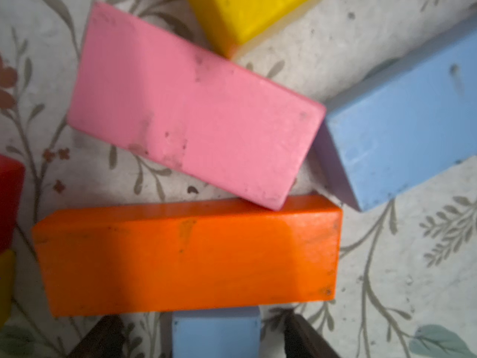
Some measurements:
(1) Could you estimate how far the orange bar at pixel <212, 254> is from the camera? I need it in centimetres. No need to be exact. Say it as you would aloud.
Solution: Seven centimetres
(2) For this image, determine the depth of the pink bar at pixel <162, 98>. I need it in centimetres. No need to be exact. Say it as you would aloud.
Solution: Six centimetres
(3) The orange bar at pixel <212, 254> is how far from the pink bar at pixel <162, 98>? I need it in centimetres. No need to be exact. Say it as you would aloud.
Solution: Four centimetres
